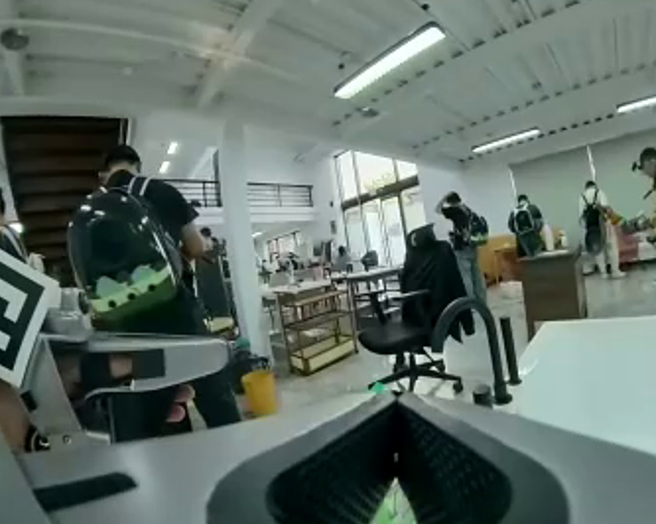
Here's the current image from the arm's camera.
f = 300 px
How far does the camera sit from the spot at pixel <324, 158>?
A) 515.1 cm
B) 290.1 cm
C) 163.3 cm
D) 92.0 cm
A)
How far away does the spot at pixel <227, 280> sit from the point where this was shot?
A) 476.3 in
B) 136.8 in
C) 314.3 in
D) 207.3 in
B)
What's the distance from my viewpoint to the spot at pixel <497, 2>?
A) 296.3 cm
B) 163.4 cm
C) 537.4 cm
B)
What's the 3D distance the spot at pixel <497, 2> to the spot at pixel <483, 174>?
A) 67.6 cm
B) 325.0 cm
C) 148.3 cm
B)
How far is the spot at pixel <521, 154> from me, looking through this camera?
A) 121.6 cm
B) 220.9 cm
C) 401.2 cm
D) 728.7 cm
C)
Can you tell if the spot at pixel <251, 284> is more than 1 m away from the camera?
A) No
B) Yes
B)
